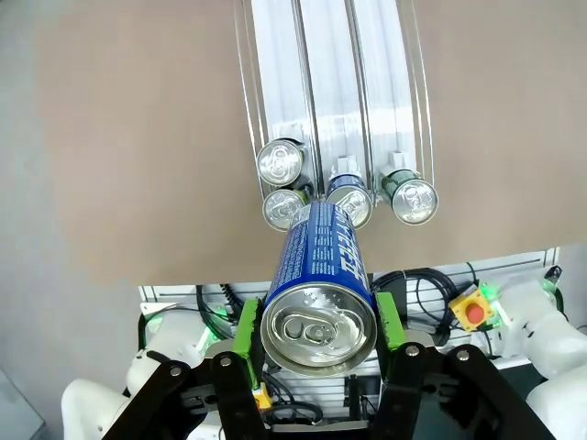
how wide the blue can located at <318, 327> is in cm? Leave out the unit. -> 4.3
